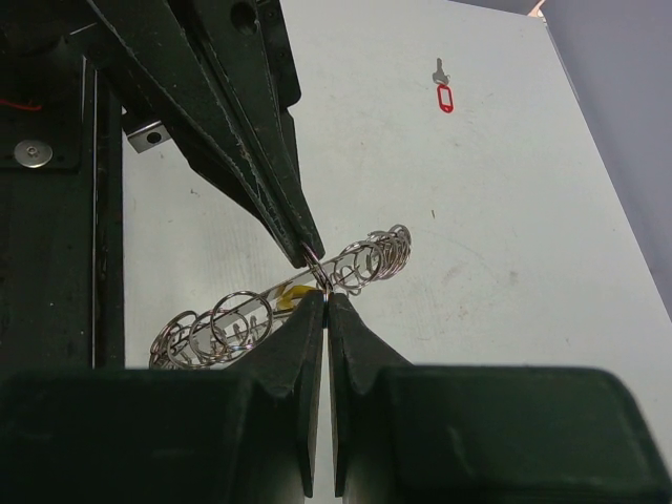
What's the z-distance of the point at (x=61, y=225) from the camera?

about 36.9 centimetres

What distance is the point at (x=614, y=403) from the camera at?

about 3.2 centimetres

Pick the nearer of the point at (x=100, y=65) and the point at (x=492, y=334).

the point at (x=100, y=65)

